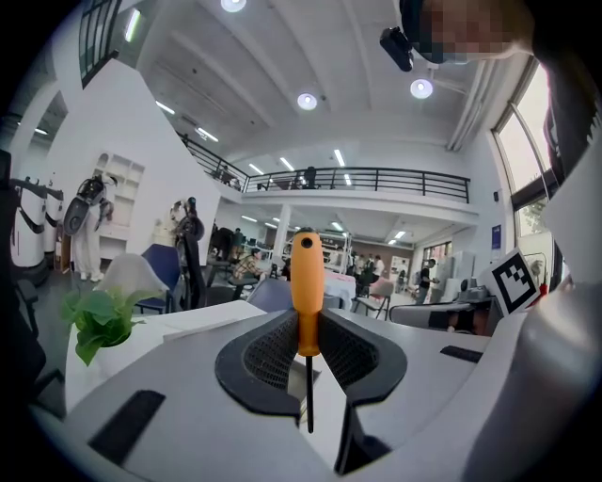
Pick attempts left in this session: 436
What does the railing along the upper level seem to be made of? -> The railing looks like it is made of dark-painted metal.
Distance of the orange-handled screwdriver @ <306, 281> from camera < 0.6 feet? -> Yes.
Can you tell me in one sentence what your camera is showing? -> My gripper is in front of a table with a green plant on it, in a large, bright indoor space with chairs, people and a railed upper level.
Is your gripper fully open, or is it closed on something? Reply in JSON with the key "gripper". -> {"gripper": "closed on something"}
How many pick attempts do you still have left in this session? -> I have 436 pick attempts left in this session.
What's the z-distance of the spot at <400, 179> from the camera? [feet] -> The camera is 10.6 feet from the spot at <400, 179>.
